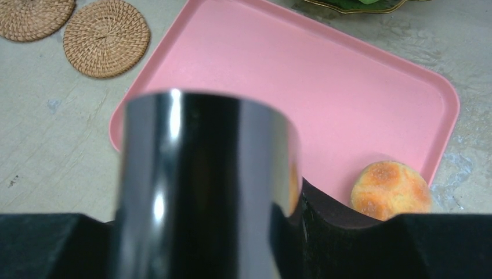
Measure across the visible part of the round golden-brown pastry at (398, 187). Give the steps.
Physical size ≈ 6.3 cm
Edge pixels: (351, 197), (426, 182)
Size in the image = sqrt((426 - 351)^2 + (197 - 182)^2) = 76 px
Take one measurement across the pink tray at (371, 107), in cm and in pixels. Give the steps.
Physical size ≈ 31.4 cm
Edge pixels: (146, 64), (449, 137)
Size in the image = sqrt((449 - 146)^2 + (137 - 64)^2) = 312 px
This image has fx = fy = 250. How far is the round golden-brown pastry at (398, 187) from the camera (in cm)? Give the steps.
Distance = focal length * physical size / size in the image = 250 * 6.3 / 76 = 20.7 cm
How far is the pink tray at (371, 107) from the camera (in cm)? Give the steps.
Distance = focal length * physical size / size in the image = 250 * 31.4 / 312 = 25.2 cm
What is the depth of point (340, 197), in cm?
23.9
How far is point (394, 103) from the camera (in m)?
0.255
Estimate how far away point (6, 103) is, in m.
0.280
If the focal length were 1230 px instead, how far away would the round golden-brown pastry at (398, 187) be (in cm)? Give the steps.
Distance = focal length * physical size / size in the image = 1230 * 6.3 / 76 = 102.0 cm
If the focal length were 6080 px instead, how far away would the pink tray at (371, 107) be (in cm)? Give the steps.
Distance = focal length * physical size / size in the image = 6080 * 31.4 / 312 = 611.9 cm
